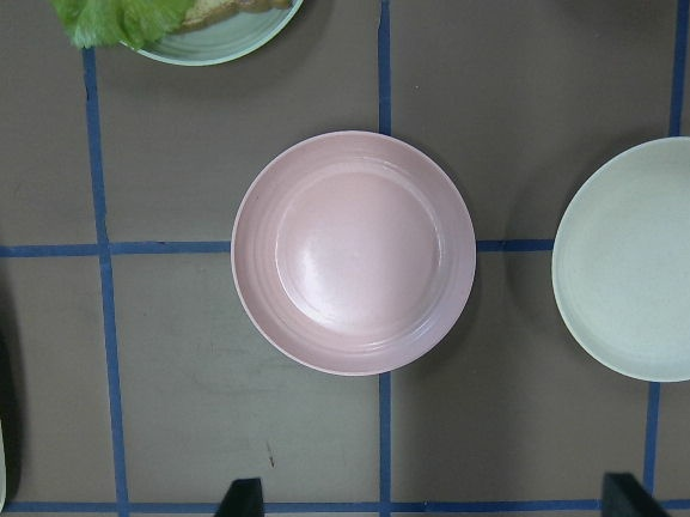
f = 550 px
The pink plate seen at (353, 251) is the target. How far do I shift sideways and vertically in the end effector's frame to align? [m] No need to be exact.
0.04 meters to the left / 0.05 meters up

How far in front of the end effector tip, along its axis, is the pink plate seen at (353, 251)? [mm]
326 millimeters

